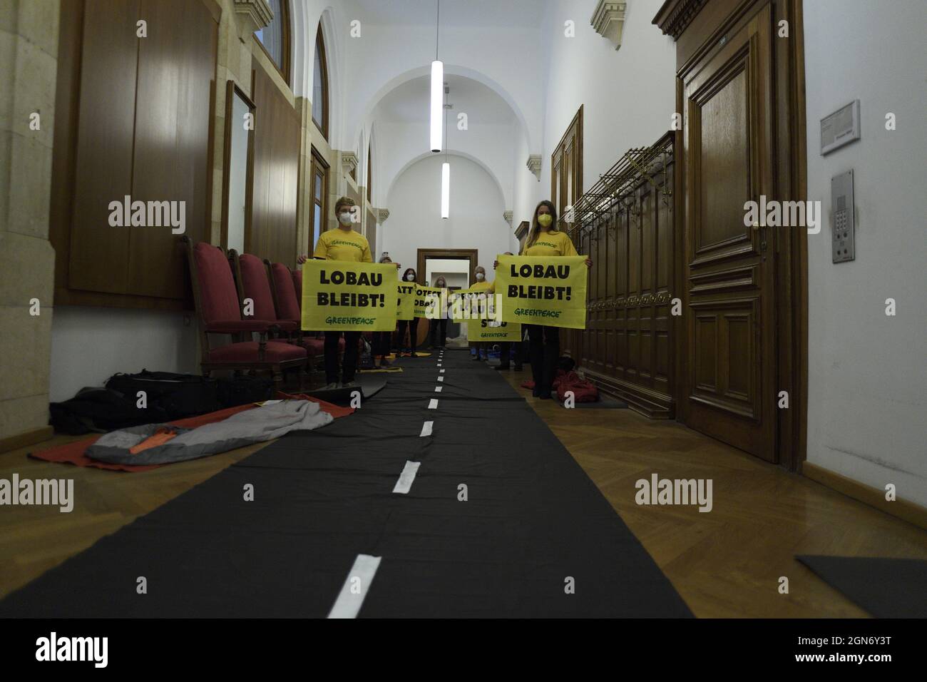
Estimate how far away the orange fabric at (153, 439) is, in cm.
258.8
